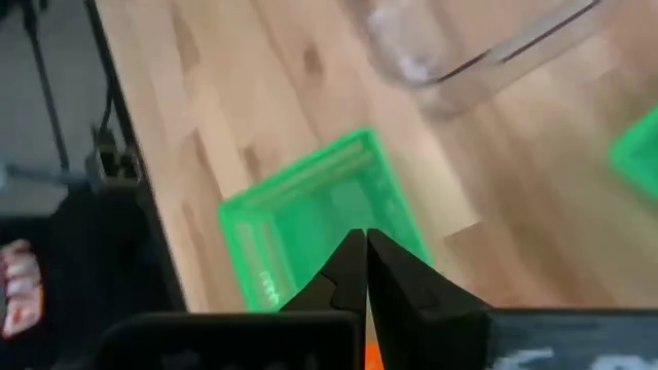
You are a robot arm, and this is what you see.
Along the gripper's pointing direction, the green basket at (x=307, y=236) lies ahead of the fingertips by 185 millimeters.
Centering the tool tip on the green basket at (x=307, y=236) calls for a sideways translation of 37 millimeters to the left.
